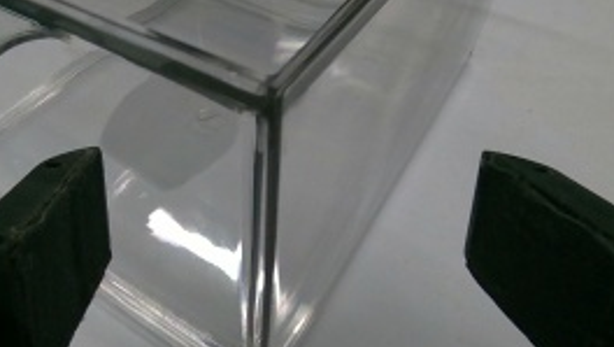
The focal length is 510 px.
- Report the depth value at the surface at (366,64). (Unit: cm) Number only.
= 8.6
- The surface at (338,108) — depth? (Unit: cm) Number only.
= 8.0
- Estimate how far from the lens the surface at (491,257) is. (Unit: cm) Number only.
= 9.5
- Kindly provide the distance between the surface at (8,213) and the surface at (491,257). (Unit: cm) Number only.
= 8.1
